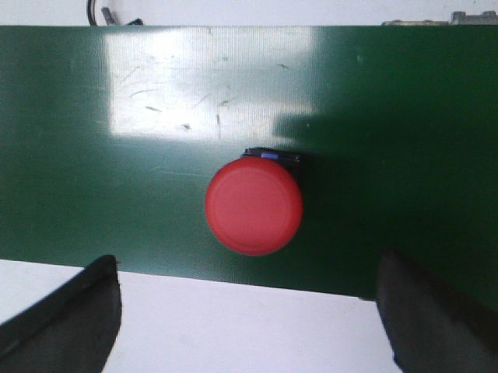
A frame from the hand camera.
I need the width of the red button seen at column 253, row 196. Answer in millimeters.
About 37 mm, judging by the image.
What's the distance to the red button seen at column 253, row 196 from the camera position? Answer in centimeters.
Around 14.3 cm.
